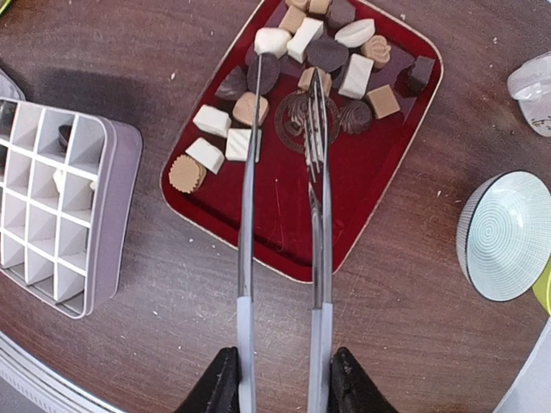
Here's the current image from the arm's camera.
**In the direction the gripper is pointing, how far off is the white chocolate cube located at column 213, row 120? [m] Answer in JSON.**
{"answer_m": 0.161}

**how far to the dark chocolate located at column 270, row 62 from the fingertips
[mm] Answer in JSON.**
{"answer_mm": 208}

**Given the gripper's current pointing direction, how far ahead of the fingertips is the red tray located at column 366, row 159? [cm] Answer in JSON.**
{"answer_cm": 17.3}

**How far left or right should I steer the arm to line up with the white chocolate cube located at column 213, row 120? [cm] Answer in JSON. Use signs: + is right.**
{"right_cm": -5.4}

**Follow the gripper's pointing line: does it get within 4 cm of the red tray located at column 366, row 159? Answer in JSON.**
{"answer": false}

